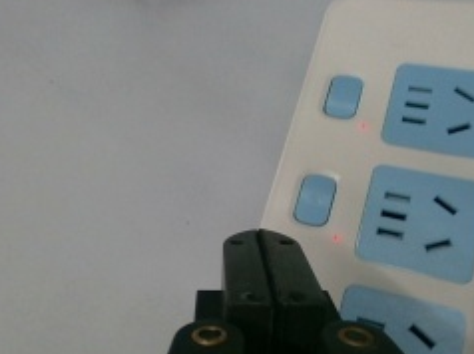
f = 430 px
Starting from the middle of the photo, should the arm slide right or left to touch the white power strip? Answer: right
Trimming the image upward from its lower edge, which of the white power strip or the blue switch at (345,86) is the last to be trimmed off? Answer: the blue switch
